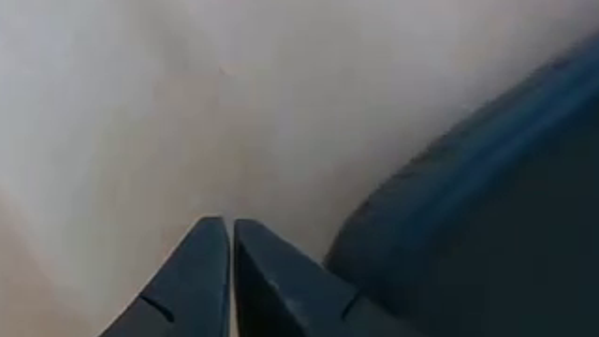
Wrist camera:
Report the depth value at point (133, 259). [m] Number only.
0.106

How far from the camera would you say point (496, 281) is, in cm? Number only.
12.5

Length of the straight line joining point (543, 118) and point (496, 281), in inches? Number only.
1.3

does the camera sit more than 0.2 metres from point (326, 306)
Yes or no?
no

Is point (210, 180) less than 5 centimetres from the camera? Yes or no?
no

